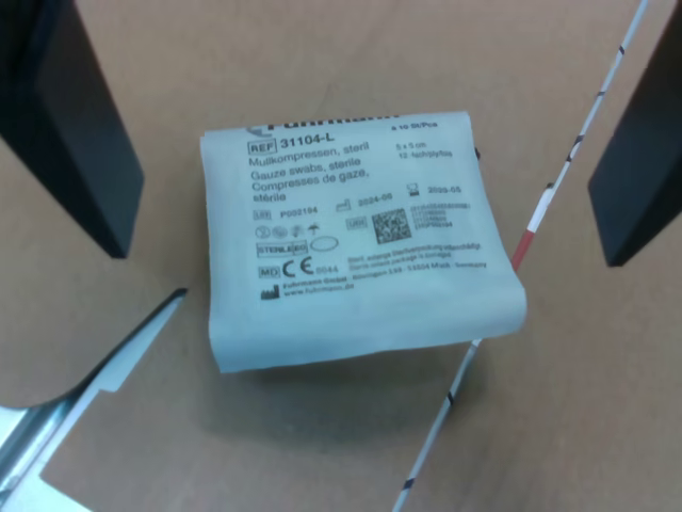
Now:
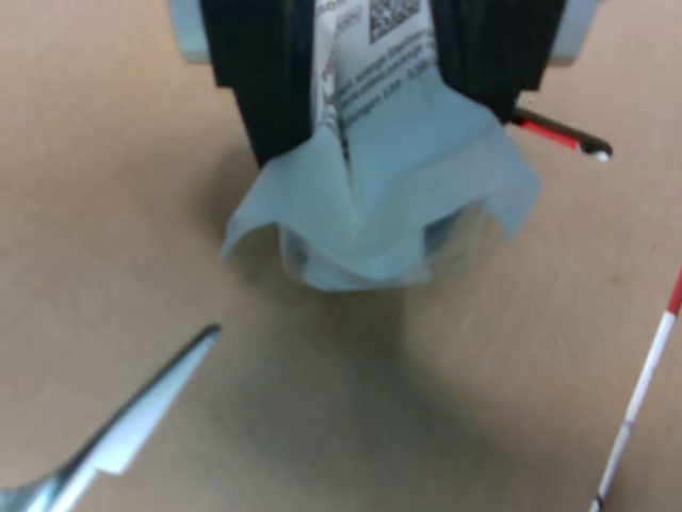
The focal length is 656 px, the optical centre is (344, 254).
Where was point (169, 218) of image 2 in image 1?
[165, 219]
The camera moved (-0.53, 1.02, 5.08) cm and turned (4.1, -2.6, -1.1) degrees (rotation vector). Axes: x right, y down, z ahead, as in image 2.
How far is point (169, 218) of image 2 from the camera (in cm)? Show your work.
In image 1: (165, 219)
Lens distortion: small
Without the rotation = (165, 219) rotated by (-4.1, 2.6, 1.1) degrees = (197, 263)
Parallax in y = 263 - 218 = 45 px
Pixels from centre = 263 - 254 = 9 px
Depth = (focal length * move down - pixels from centre * move ahead) / parallax = (656 * 1.02 - 9 * 5.08) / 45 = (669.12 - 45.72) / 45 = 623.4 / 45 = 13.9 cm
